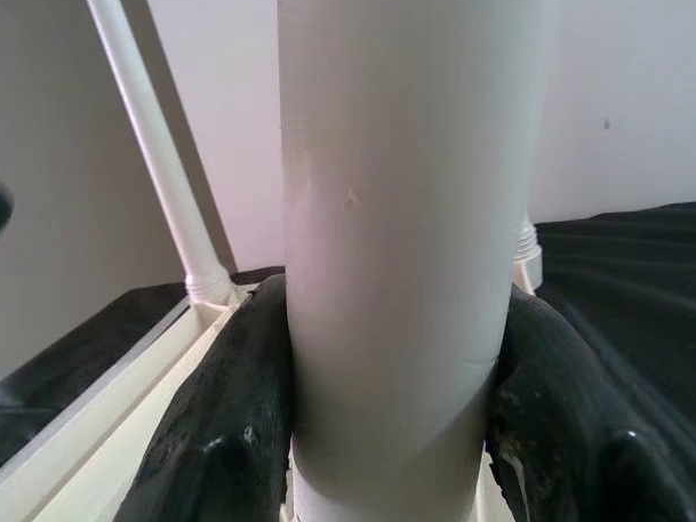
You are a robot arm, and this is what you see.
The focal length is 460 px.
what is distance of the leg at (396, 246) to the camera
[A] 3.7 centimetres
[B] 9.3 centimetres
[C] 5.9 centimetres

[C] 5.9 centimetres

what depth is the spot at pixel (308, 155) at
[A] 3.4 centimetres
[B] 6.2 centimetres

[B] 6.2 centimetres

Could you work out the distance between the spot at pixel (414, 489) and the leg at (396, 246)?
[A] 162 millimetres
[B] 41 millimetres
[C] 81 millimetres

[B] 41 millimetres

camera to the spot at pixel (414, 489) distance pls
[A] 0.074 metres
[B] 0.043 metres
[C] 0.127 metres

[A] 0.074 metres

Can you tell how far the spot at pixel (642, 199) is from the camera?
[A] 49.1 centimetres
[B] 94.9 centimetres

[A] 49.1 centimetres

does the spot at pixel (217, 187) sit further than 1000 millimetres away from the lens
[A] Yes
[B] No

[B] No

